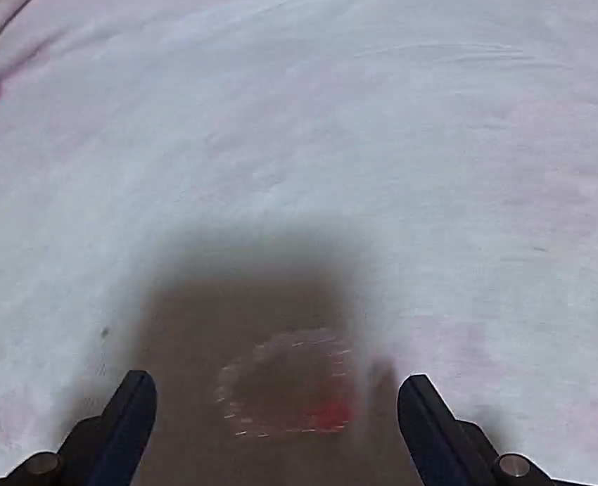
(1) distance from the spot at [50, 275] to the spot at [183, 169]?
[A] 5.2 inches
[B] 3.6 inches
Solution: [B] 3.6 inches
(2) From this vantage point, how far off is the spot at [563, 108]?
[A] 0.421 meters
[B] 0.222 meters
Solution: [B] 0.222 meters
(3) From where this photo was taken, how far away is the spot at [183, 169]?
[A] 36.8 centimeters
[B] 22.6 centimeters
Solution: [B] 22.6 centimeters
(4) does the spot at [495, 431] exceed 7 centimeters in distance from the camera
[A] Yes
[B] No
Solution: [A] Yes
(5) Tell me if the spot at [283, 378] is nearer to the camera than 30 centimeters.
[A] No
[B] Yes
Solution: [B] Yes
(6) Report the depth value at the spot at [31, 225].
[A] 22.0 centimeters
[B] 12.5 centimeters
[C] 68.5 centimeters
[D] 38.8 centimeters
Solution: [A] 22.0 centimeters
